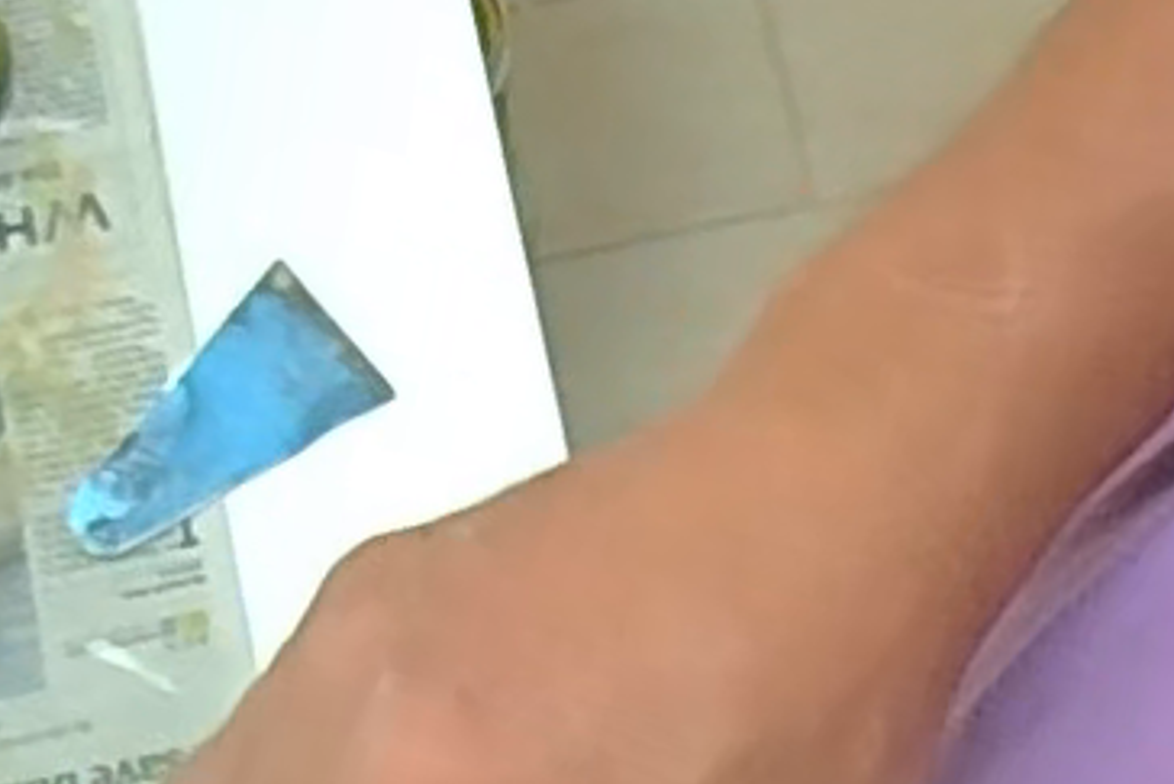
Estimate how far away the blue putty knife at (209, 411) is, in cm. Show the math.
Edge pixels: (84, 549), (339, 325)
Real size across the view ~ 10.1 cm
Size in pixels = sqrt((339 - 84)**2 + (549 - 325)**2) = 339 px
Focal length ~ 1910 px
Depth = focal length * real size / size in pixels = 1910 * 10.1 / 339 = 56.9 cm
